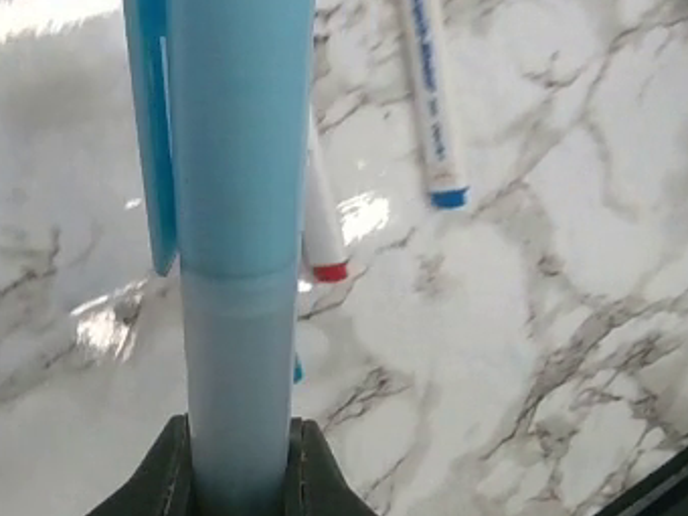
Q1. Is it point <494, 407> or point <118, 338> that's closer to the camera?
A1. Point <118, 338>

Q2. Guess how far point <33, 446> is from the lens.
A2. Roughly 209 mm

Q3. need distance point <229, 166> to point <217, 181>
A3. Roughly 2 mm

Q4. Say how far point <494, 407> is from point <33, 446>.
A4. Roughly 177 mm

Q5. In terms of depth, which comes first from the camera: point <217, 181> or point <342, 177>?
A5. Point <217, 181>

